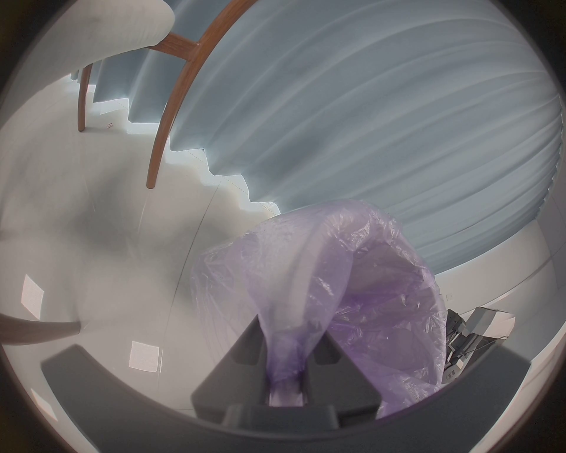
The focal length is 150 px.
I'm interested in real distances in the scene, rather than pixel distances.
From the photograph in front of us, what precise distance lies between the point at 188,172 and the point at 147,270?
1.164ft

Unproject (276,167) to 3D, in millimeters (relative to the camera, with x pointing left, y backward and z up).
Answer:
(26, -519, 214)

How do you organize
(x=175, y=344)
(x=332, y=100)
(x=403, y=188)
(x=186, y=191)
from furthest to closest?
1. (x=403, y=188)
2. (x=186, y=191)
3. (x=332, y=100)
4. (x=175, y=344)

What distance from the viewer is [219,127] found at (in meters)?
0.416

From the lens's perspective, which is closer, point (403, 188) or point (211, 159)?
point (211, 159)

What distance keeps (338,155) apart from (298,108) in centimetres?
22.9

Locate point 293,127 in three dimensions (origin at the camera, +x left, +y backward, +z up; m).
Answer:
(-0.030, -0.448, 0.330)

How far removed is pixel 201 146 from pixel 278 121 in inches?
11.65

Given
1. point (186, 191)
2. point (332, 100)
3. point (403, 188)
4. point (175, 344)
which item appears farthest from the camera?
point (403, 188)

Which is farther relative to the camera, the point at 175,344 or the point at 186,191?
the point at 186,191

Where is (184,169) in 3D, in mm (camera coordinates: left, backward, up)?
(356, -465, 209)

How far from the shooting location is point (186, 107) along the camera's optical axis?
0.994 feet

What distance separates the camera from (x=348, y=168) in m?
0.550

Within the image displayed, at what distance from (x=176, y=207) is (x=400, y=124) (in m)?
0.767

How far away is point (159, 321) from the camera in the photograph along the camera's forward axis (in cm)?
26.3

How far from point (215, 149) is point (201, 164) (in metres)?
0.127

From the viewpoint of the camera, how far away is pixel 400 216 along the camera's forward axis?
0.673 m

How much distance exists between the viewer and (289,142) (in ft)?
1.576

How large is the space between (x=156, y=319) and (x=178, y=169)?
0.465 metres

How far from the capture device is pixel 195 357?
0.930ft

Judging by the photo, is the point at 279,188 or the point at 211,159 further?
the point at 279,188

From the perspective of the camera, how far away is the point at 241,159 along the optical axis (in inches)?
20.58

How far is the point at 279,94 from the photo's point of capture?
30.2cm
